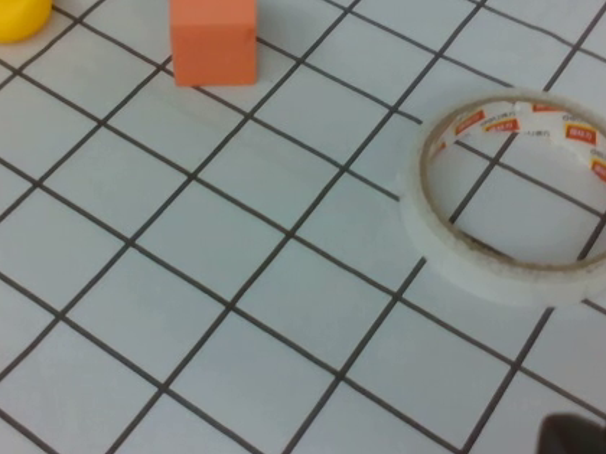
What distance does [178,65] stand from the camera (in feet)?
1.248

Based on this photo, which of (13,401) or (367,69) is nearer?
(13,401)

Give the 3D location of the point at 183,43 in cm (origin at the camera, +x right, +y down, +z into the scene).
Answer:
(-5.1, -7.8, 36.9)

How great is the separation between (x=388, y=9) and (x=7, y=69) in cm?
18.2

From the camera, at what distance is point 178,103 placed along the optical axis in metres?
0.386

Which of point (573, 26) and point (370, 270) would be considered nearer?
point (370, 270)

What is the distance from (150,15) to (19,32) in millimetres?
62

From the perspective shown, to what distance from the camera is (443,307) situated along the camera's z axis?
339mm

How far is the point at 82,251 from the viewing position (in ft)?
1.117

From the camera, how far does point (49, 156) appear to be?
365 millimetres

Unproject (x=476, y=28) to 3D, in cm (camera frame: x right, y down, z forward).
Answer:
(8.2, -9.5, 42.5)

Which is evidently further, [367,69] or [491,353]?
[367,69]

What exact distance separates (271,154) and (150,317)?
92mm

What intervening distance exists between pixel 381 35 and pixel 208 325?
17.3cm

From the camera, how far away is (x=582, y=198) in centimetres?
37.2

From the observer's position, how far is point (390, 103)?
395mm

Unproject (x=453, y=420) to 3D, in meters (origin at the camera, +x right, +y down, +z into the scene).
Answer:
(0.053, 0.069, 0.315)

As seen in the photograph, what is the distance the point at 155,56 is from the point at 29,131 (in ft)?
0.226

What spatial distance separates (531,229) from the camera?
362 mm

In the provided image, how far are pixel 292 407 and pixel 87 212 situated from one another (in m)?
0.116

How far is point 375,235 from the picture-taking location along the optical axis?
355 millimetres

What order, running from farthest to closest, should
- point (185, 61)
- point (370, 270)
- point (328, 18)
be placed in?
point (328, 18)
point (185, 61)
point (370, 270)

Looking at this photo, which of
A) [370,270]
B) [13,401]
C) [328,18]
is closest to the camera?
[13,401]
